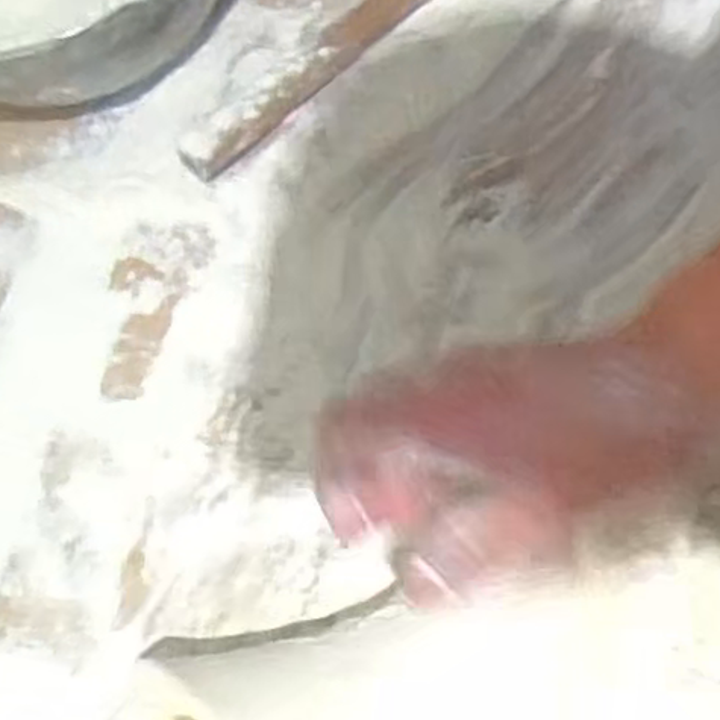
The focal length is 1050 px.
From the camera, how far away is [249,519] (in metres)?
0.451

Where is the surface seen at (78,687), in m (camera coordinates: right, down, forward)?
(-0.113, 0.131, 0.437)

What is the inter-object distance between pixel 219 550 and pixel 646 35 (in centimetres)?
32.9

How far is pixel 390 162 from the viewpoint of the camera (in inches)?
19.52

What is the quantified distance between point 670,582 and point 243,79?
1.028 ft

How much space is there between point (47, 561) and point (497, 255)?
236mm

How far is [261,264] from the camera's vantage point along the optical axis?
1.589 feet

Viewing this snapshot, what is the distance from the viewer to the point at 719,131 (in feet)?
1.645

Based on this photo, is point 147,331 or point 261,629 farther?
point 147,331

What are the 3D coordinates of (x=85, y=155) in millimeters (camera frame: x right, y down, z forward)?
(-133, -100, 515)

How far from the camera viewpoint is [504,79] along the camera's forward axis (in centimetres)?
51.2

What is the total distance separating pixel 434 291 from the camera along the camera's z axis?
475mm

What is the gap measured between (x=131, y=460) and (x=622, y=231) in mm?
245

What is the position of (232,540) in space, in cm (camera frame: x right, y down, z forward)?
(-5.3, 7.5, 44.8)

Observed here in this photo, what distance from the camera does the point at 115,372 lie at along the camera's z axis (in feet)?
1.565

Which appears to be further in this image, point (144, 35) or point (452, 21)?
point (452, 21)

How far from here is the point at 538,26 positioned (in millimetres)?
519

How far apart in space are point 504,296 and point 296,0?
19.2 cm

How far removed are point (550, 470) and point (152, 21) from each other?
27.9 centimetres

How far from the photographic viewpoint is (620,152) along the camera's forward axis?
499mm
